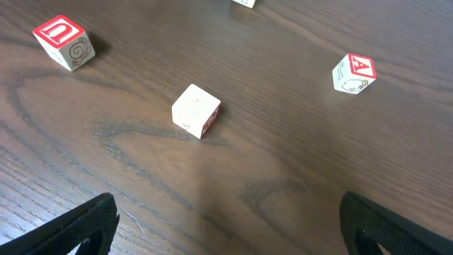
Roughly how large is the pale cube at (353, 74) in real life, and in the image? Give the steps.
Real size ≈ 4.1 cm
Endpoints: (350, 93), (358, 55)
Apparent size = √((358 - 350)² + (93 - 55)²) = 39 px
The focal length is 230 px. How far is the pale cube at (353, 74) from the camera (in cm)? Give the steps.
Distance = focal length × real size / apparent size = 230 × 4.1 / 39 = 24.2 cm
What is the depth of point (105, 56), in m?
0.229
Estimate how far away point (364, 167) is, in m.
0.224
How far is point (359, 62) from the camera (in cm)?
24.8
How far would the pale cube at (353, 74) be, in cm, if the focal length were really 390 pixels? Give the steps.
Distance = focal length × real size / apparent size = 390 × 4.1 / 39 = 41.0 cm
